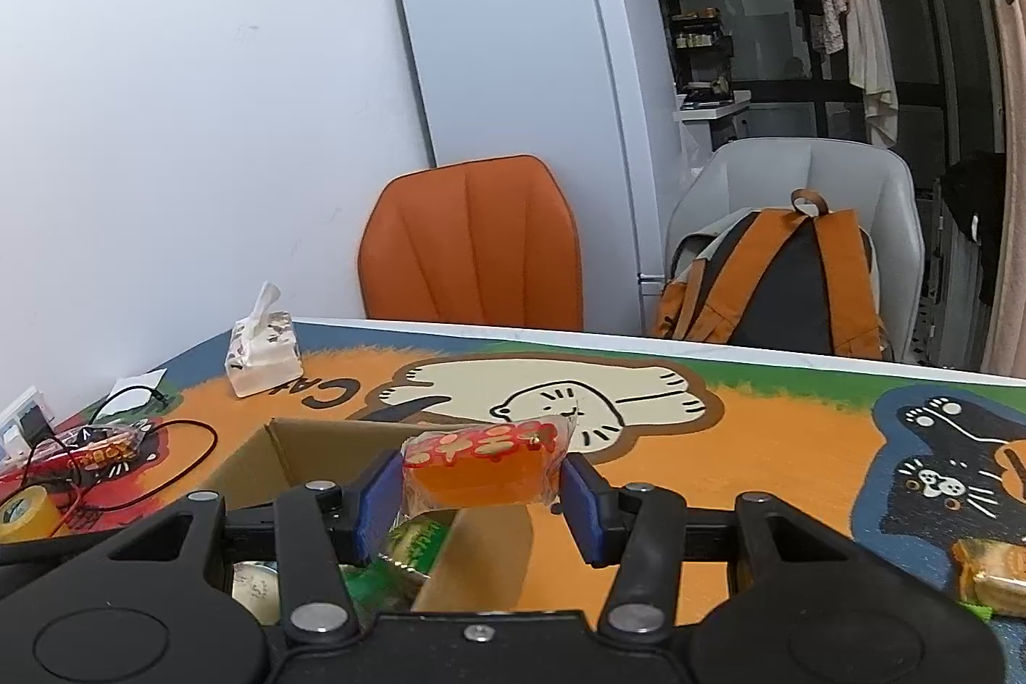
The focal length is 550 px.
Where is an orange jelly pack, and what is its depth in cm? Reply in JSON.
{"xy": [478, 471], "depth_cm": 13.3}
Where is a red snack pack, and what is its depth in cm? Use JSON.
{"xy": [101, 453], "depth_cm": 48.6}
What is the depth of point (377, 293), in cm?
115.9
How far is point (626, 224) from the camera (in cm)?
111.5
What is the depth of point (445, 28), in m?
1.116
